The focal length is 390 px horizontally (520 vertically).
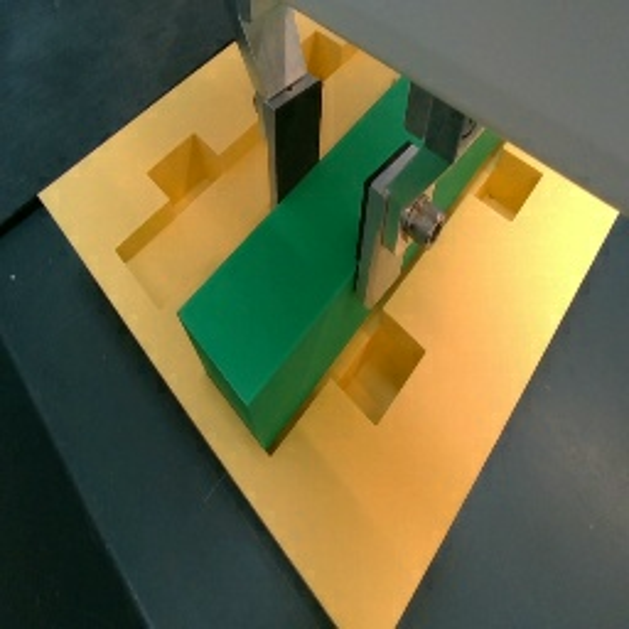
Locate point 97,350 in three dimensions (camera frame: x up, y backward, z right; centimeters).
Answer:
(-1.5, -22.7, -12.5)

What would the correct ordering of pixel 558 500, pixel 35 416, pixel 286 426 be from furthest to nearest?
1. pixel 35 416
2. pixel 558 500
3. pixel 286 426

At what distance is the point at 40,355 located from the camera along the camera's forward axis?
22.8 centimetres

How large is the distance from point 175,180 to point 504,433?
209 mm

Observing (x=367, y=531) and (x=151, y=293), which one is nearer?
(x=367, y=531)

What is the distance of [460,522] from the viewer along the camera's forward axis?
0.589ft

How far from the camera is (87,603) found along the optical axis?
0.504ft

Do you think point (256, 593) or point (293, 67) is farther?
point (256, 593)

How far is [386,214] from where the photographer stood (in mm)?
107

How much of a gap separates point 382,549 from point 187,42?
1.059 feet

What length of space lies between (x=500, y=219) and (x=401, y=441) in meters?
0.098

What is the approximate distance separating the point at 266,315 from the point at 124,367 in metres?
0.135

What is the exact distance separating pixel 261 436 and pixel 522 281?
12.2cm

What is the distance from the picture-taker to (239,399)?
119mm

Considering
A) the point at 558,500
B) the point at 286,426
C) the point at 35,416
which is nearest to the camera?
the point at 286,426

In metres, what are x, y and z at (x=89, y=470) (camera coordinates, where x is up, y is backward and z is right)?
(-0.060, -0.198, -0.113)

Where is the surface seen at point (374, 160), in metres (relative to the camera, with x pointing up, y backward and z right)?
(0.047, -0.153, 0.027)

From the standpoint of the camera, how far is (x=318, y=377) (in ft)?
0.507

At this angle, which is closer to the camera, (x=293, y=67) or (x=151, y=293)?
(x=293, y=67)

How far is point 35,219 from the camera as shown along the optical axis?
0.274 m

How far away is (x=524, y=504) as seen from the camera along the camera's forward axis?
0.181 meters

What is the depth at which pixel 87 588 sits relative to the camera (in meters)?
0.159

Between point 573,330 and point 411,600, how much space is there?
145 mm
